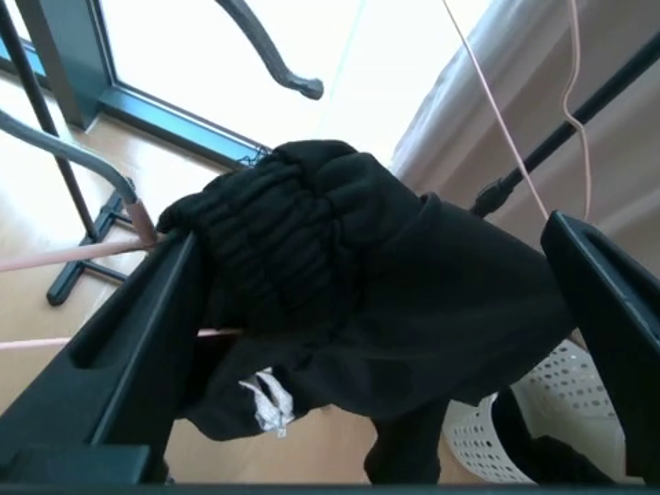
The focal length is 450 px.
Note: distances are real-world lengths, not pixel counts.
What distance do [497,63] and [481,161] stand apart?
0.625 feet

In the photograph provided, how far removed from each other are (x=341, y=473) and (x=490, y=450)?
1.289ft

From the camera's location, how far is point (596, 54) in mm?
566

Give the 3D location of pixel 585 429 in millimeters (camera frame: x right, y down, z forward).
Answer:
(683, 487, 1142)

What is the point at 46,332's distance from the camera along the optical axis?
1125 mm

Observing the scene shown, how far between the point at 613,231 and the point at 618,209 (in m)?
0.066

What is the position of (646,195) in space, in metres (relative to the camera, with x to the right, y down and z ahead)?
(0.522, -0.085, 0.699)

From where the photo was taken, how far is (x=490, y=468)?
3.570 feet

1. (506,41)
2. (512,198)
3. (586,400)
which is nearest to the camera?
(506,41)

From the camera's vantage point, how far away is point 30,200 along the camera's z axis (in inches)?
48.33

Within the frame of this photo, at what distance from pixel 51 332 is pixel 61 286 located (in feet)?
0.376

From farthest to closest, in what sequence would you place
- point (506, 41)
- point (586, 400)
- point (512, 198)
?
1. point (586, 400)
2. point (512, 198)
3. point (506, 41)

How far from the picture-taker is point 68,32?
1.014 metres

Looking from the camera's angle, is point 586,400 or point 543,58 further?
point 586,400

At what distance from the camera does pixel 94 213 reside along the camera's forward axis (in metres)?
1.264

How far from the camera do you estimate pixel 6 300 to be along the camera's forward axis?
3.627 ft

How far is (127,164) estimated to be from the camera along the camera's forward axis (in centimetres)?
135.5

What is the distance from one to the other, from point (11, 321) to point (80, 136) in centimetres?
56.3

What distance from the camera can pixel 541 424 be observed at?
1234mm

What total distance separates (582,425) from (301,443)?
75.1 cm

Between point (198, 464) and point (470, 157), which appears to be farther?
point (198, 464)

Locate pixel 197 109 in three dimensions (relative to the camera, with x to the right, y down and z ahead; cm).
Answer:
(-42.1, -44.1, 143.0)

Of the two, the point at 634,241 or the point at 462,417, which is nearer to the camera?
the point at 634,241
